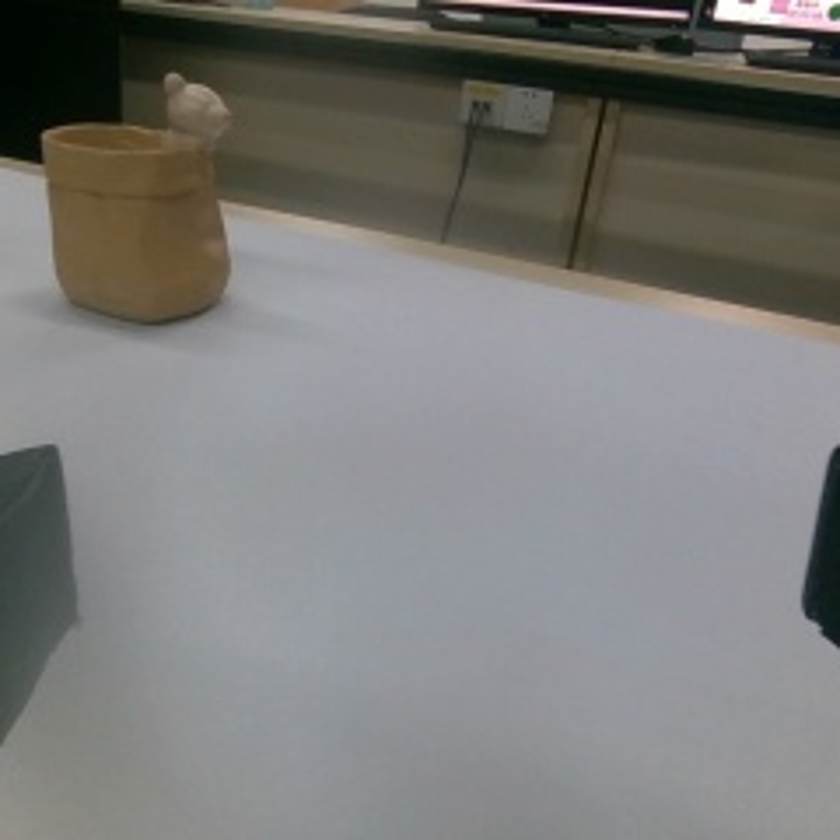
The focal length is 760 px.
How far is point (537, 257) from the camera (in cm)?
155.6
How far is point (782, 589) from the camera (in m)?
0.227
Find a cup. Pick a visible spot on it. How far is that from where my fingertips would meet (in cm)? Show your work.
Where the fingertips would meet: at (430, 462), depth ≈ 11.2 cm
Cup: at (134, 218), depth ≈ 33.4 cm
Forward = object depth - fingertip depth = 33.4 - 11.2 = 22.2 cm
Right of the fingertips ≈ -11.2 cm
Down from the fingertips ≈ -9.4 cm
Total distance = sqrt(forward^2 + right^2 + down^2) = sqrt(22.2^2 + (-11.2)^2 + (-9.4)^2) = 26.6 cm
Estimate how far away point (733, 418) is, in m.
0.317
